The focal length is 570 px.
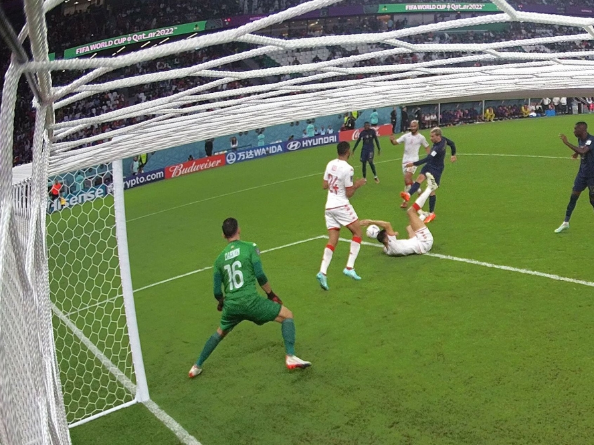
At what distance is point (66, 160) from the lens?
6.25m

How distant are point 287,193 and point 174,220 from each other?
322 cm

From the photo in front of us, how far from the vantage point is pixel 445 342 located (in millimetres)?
5812

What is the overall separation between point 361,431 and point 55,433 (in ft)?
8.88

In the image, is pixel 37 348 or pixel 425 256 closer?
pixel 37 348

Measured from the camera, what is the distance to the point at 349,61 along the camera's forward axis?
4178 millimetres

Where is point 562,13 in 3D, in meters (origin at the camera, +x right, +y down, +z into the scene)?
(16.97, -13.42, 36.32)

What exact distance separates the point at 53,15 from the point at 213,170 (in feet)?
37.8

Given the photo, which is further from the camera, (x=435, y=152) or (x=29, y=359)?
(x=435, y=152)

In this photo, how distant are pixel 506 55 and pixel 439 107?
26.3 m

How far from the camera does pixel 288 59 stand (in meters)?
30.9

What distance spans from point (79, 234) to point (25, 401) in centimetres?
1276

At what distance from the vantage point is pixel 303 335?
256 inches

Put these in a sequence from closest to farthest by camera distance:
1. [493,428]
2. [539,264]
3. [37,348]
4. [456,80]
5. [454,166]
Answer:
[37,348]
[493,428]
[456,80]
[539,264]
[454,166]

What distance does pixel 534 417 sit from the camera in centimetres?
435

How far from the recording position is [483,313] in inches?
250

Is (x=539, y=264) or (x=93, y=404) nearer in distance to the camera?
(x=93, y=404)

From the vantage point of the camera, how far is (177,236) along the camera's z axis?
42.5ft

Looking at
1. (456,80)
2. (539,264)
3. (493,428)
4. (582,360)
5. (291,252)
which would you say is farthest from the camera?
(291,252)

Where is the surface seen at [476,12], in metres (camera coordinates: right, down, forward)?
(11.19, -13.11, 35.45)

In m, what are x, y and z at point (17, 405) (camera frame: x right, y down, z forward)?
(-1.19, 0.78, 2.45)

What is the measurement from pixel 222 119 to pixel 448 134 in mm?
19000

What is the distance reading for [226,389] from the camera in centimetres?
549
